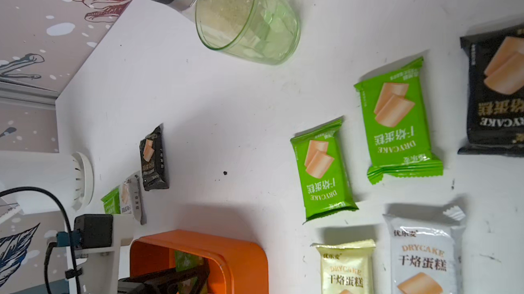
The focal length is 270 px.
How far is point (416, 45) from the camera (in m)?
0.210
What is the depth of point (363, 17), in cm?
23.4
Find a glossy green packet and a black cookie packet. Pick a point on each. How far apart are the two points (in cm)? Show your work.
Glossy green packet: at (403, 157), depth ≈ 20.1 cm
Black cookie packet: at (516, 56), depth ≈ 16.4 cm
Gap across the image ≈ 7.5 cm
Depth gap = 20.1 − 16.4 = 3.7 cm
Total distance = √(gap across the image² + depth gap²) = √(7.5² + 3.7²) = 8.4 cm
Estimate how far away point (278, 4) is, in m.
0.231
